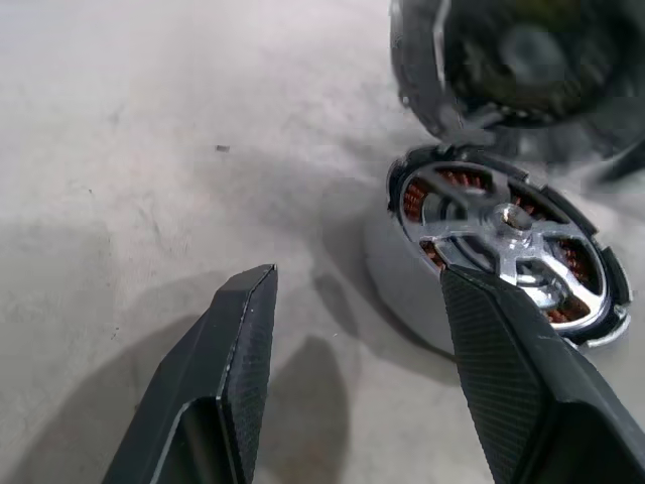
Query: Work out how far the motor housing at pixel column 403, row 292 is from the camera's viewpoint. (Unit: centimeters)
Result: around 13.1 cm
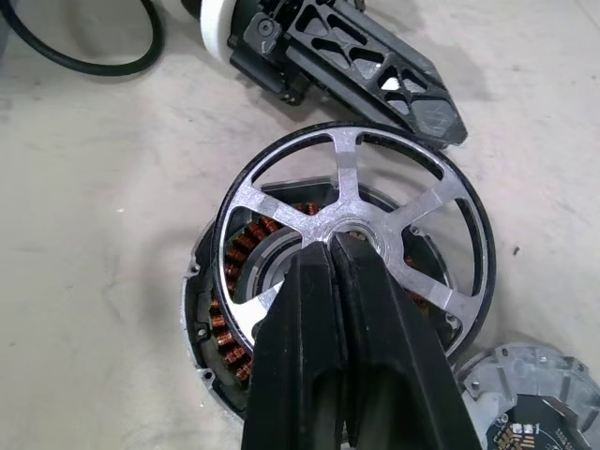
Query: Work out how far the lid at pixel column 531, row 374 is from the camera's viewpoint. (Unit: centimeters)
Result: around 13.1 cm
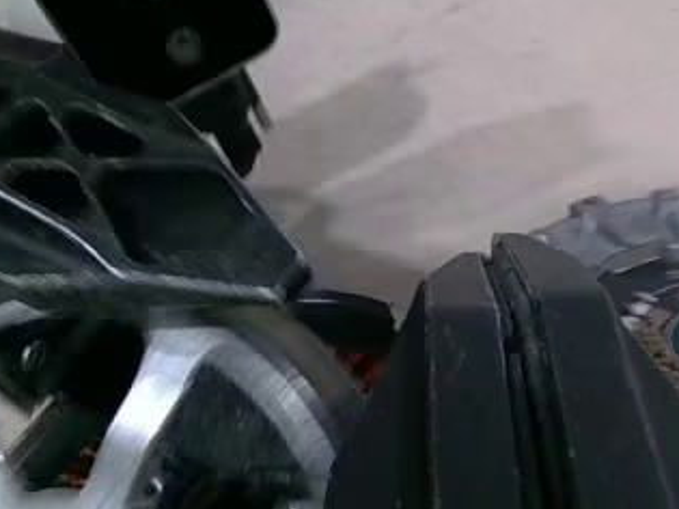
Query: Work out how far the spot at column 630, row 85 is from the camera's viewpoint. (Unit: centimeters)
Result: around 23.9 cm
